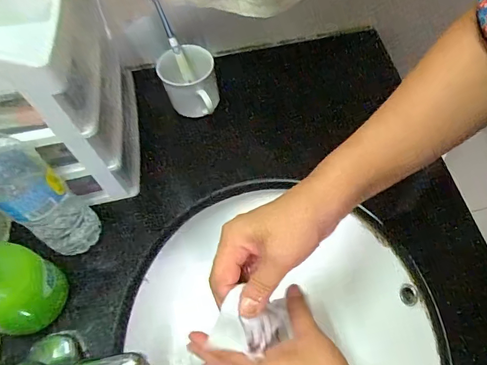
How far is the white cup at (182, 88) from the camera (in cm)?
58.5
